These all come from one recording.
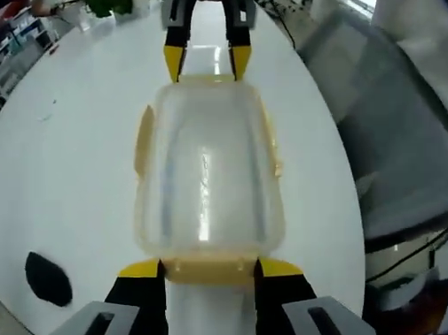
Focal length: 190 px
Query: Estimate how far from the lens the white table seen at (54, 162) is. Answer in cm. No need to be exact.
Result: The picture puts the white table seen at (54, 162) at a depth of 23 cm.
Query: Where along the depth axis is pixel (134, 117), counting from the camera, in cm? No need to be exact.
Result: Pixel (134, 117) sits 26 cm from the camera.
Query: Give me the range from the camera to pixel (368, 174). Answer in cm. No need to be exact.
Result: Along the camera's viewing axis, pixel (368, 174) is 22 cm out.
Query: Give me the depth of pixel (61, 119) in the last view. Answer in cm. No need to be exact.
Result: From the lens, pixel (61, 119) in the last view is about 27 cm away.
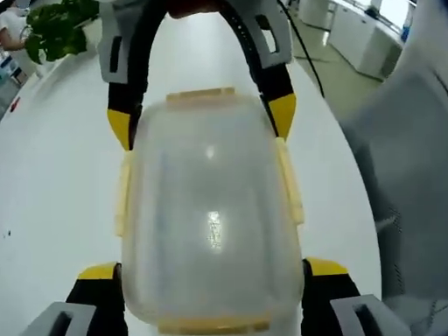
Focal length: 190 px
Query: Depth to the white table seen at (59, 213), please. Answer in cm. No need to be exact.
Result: Relative to the camera, the white table seen at (59, 213) sits at a depth of 17 cm.
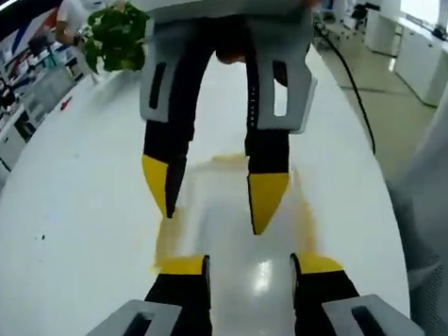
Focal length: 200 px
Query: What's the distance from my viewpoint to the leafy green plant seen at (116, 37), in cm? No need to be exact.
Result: The range from the camera to the leafy green plant seen at (116, 37) is 41 cm.
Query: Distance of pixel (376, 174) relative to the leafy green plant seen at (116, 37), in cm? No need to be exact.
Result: The direct distance between the leafy green plant seen at (116, 37) and pixel (376, 174) works out to 67 cm.
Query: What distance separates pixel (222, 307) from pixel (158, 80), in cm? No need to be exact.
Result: The actual distance between pixel (222, 307) and pixel (158, 80) is close to 21 cm.
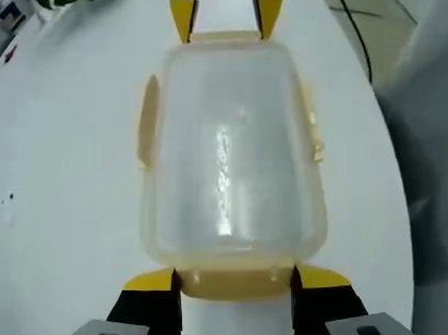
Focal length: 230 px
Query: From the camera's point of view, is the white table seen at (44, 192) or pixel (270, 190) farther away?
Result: Between the white table seen at (44, 192) and pixel (270, 190), the one that lies farther from the camera is the white table seen at (44, 192).
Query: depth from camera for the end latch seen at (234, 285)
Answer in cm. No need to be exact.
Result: Measured from the camera, the end latch seen at (234, 285) is 11 cm away.
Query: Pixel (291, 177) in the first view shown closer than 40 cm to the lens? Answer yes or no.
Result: yes
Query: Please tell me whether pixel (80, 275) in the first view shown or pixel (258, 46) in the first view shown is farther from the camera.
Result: Of the two, pixel (80, 275) in the first view shown and pixel (258, 46) in the first view shown, the farther is pixel (258, 46) in the first view shown.
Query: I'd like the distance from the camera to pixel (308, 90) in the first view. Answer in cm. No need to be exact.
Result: From the lens, pixel (308, 90) in the first view is about 30 cm away.
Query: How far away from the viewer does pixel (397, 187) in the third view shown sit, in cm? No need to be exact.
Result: Relative to the camera, pixel (397, 187) in the third view shown sits at a depth of 20 cm.
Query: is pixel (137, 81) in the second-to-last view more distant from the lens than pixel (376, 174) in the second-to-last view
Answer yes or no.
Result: yes
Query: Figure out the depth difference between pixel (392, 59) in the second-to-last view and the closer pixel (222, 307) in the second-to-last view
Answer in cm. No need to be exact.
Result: The additional distance from the camera to pixel (392, 59) in the second-to-last view, beyond pixel (222, 307) in the second-to-last view, is 199 cm.
